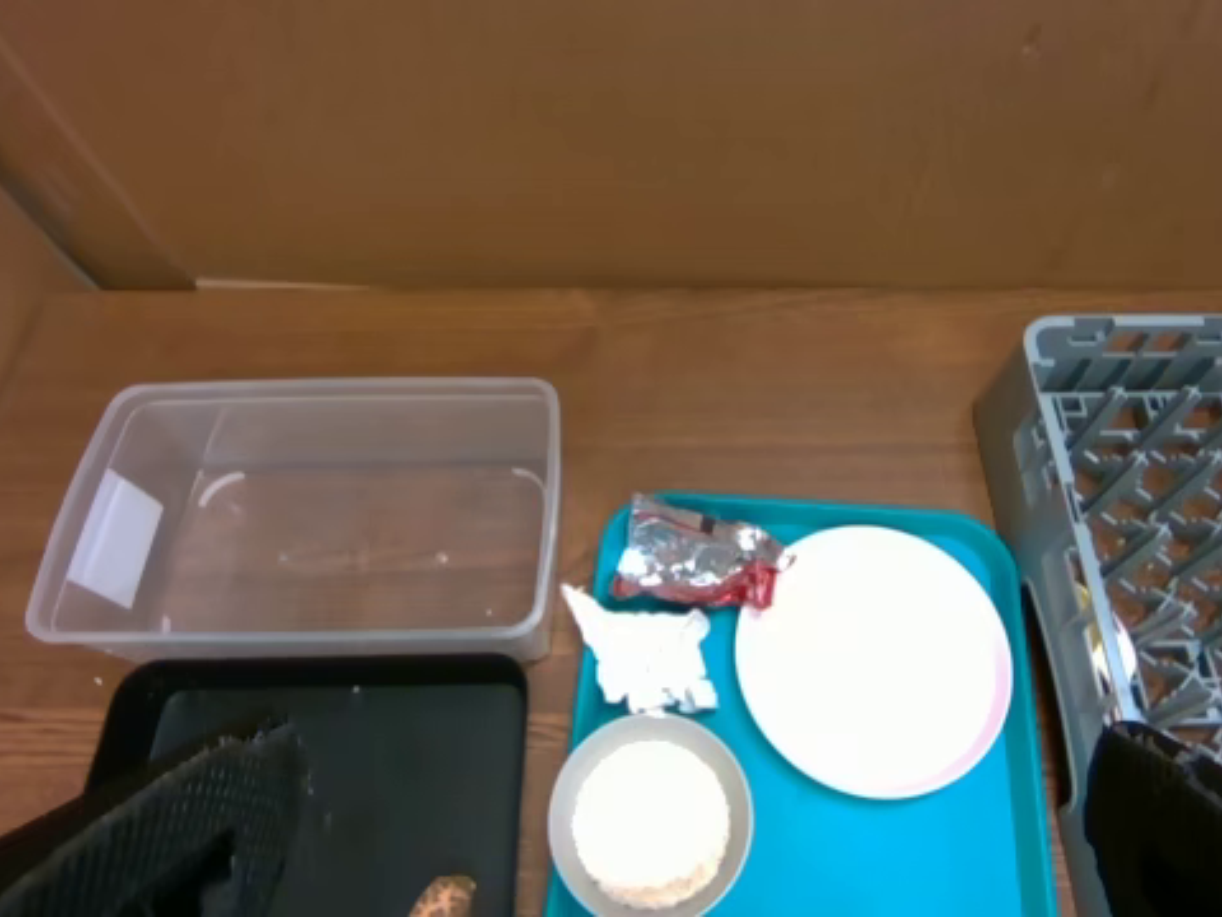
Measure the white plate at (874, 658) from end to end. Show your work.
Real span ≈ 17.5 cm
Edges: (777, 586), (986, 752)
Span in pixels = √((986 − 777)² + (752 − 586)²) = 267 px
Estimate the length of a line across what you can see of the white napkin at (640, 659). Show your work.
Real span ≈ 6.5 cm
Edges: (640, 612), (640, 711)
Span in pixels = 711 − 612 = 99 px
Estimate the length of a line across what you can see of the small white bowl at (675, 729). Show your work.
Real span ≈ 12.3 cm
Edges: (548, 816), (752, 816)
Span in pixels = 752 − 548 = 204 px
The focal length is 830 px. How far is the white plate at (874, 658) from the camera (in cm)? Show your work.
Depth = focal length × real span / span in pixels = 830 × 17.5 / 267 = 54.4 cm
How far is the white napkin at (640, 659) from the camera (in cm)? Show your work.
Depth = focal length × real span / span in pixels = 830 × 6.5 / 99 = 54.5 cm
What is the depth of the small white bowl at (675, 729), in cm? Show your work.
Depth = focal length × real span / span in pixels = 830 × 12.3 / 204 = 50.0 cm
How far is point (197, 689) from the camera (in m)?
0.564
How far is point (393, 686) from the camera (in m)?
0.567
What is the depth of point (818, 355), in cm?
71.1
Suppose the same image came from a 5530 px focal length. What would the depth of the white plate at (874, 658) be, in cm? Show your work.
Depth = focal length × real span / span in pixels = 5530 × 17.5 / 267 = 362.5 cm
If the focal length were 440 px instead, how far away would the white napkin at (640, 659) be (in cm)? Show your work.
Depth = focal length × real span / span in pixels = 440 × 6.5 / 99 = 28.9 cm
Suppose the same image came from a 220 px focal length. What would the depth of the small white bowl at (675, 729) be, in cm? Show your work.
Depth = focal length × real span / span in pixels = 220 × 12.3 / 204 = 13.3 cm
